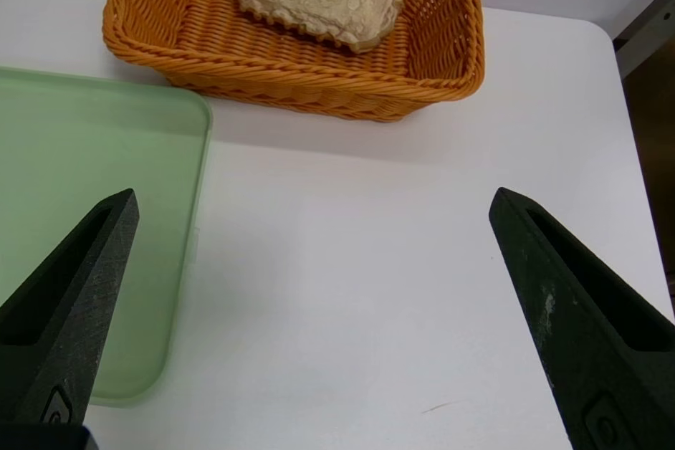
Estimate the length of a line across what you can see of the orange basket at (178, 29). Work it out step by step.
Actual size ≈ 29.1 cm
Edges: (105, 41), (482, 41)
Size in the image = 482 − 105 = 377 px
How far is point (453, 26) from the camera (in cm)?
39.4
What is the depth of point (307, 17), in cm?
42.1
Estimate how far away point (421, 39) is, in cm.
44.2
